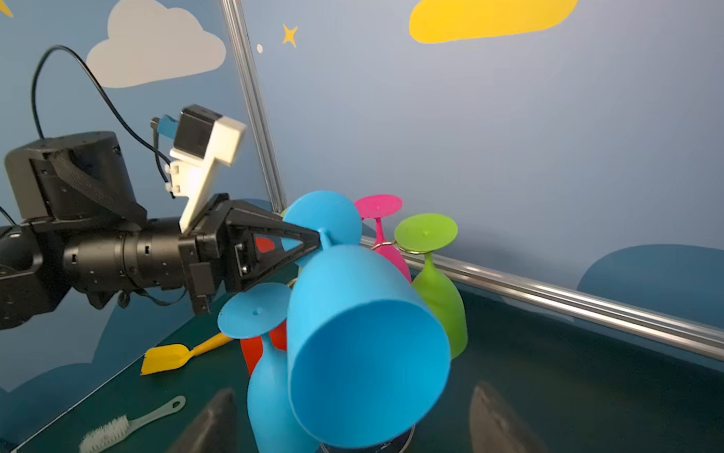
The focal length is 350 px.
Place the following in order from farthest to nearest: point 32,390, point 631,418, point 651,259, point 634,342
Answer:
point 32,390
point 634,342
point 651,259
point 631,418

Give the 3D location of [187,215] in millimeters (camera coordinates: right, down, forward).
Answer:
(-138, -9, 269)

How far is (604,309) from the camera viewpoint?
0.609 m

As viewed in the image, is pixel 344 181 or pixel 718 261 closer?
pixel 718 261

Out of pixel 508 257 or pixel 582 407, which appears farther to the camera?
pixel 508 257

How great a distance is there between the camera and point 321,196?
12.34 inches

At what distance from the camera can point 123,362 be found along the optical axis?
81.2 cm

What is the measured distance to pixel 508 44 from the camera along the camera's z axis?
547 mm

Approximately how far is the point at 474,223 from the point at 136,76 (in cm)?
77.1

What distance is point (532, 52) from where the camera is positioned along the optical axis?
0.535 m

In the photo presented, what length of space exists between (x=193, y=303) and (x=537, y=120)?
0.559 meters

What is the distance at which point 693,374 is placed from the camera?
0.572 meters

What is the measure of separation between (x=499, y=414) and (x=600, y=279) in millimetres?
676

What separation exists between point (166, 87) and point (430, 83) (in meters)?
0.589

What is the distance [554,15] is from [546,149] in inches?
7.38

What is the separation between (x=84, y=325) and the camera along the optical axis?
0.731 meters

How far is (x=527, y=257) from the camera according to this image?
2.282 feet

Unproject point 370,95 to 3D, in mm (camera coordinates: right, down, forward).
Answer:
(16, -260, 726)

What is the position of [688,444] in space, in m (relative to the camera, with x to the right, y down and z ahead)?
(0.423, 0.265, 0.494)

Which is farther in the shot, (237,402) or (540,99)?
(237,402)

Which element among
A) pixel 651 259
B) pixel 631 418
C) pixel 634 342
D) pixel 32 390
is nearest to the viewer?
pixel 631 418

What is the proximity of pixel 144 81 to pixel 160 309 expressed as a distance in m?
0.505

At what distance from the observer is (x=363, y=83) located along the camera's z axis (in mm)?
722
